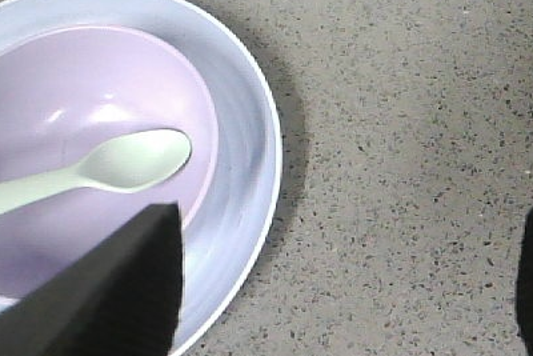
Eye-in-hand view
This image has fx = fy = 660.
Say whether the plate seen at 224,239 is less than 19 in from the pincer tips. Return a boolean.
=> true
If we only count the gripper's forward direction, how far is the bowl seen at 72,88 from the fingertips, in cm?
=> Ignoring sideways offset, the bowl seen at 72,88 is ahead of the fingertips along the tool axis by 22.4 cm.
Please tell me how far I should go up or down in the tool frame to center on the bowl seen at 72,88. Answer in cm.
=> In the tool frame, the vertical correction needed to align with the bowl seen at 72,88 is 5.4 cm down.
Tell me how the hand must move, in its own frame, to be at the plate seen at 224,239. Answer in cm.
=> In the end effector's own frame, reaching the plate seen at 224,239 takes a move of 6.3 cm to the left, 11.6 cm down and 17.7 cm forward.
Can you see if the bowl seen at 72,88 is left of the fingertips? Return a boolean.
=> true
